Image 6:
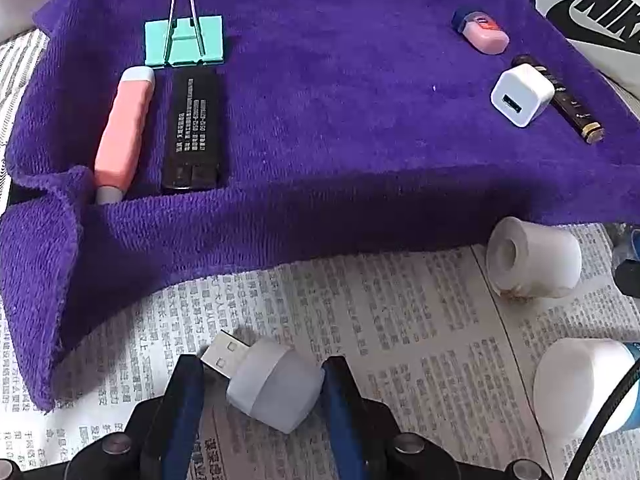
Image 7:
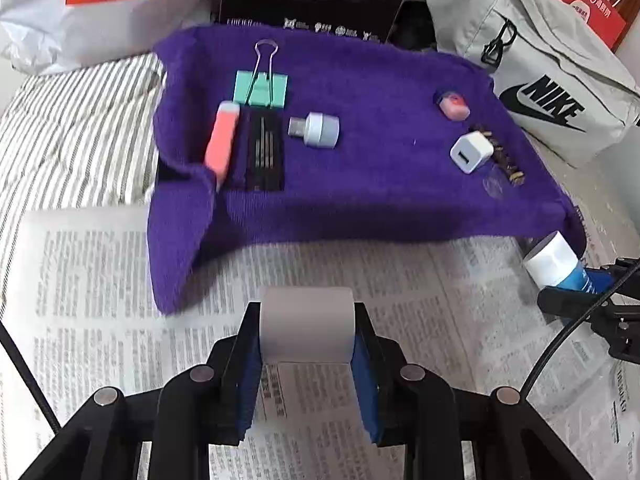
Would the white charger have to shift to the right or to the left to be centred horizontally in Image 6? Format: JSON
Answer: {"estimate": "left"}
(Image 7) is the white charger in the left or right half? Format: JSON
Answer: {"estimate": "right"}
